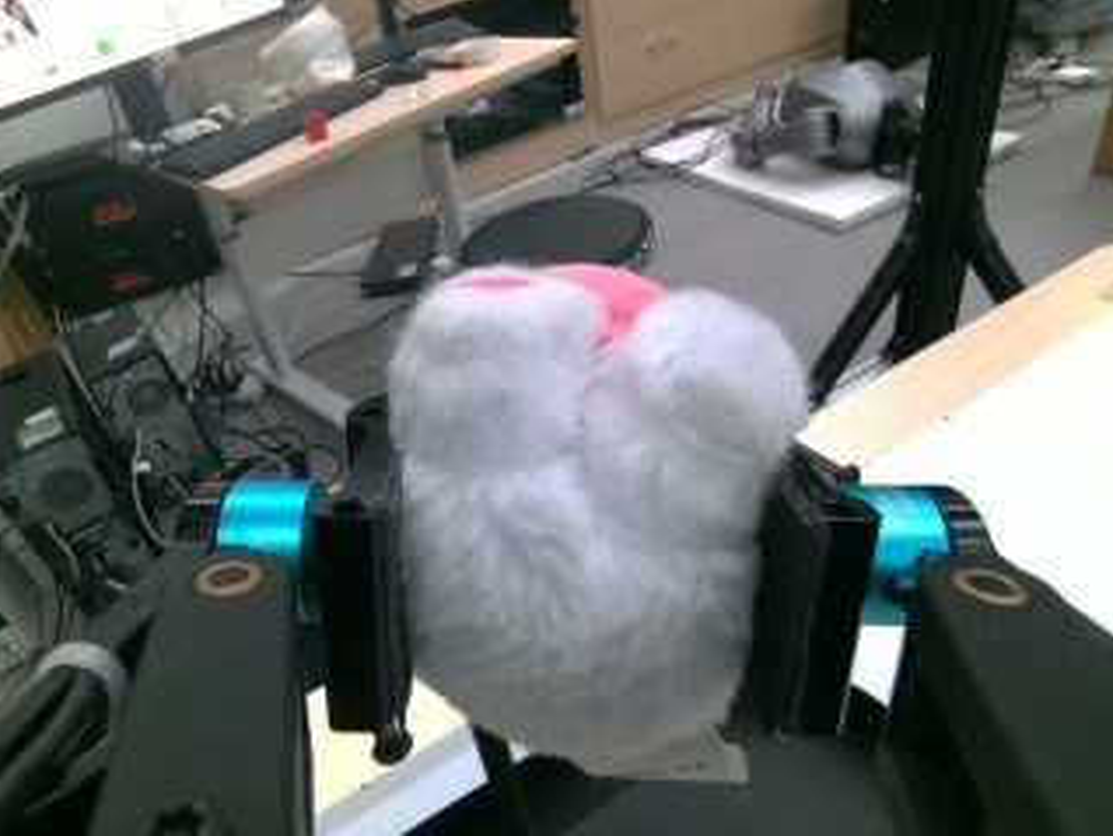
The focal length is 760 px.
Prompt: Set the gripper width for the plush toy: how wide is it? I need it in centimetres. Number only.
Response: 3.9

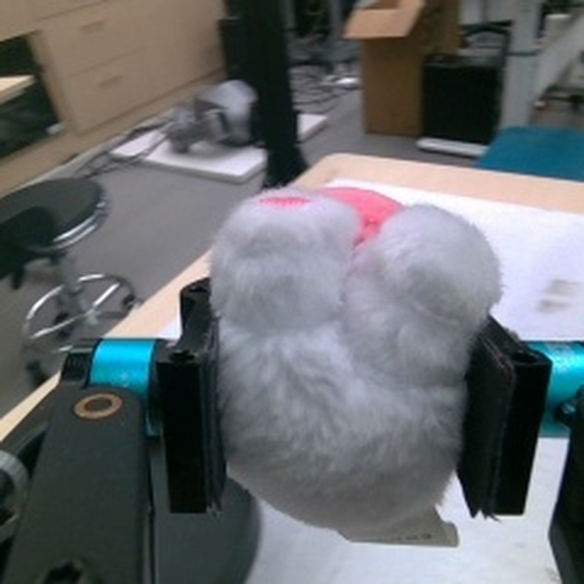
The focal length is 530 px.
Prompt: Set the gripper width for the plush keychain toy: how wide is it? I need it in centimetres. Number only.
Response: 3.9

